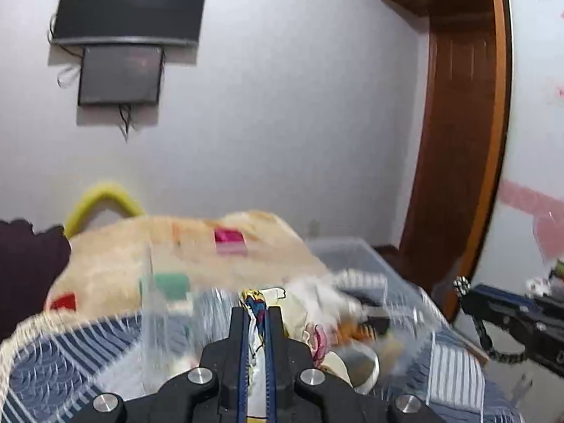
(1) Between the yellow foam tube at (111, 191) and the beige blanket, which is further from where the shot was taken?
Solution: yellow foam tube
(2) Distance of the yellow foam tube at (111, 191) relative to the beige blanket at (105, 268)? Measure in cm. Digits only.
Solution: 93.3
